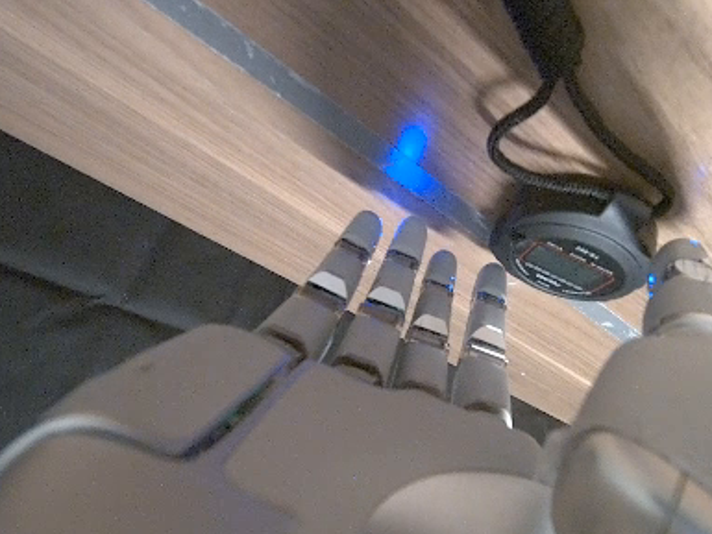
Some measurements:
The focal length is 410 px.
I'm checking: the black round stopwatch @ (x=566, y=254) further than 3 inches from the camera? Yep.
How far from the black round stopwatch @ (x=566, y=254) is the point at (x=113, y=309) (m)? They're about 0.343 metres apart.
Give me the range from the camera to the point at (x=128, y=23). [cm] That's 17.6 centimetres.
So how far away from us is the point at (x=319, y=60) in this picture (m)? About 0.145 metres from the camera.
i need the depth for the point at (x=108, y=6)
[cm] Somewhere near 17.4 centimetres.
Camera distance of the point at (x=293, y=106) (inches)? Its depth is about 6.8 inches.
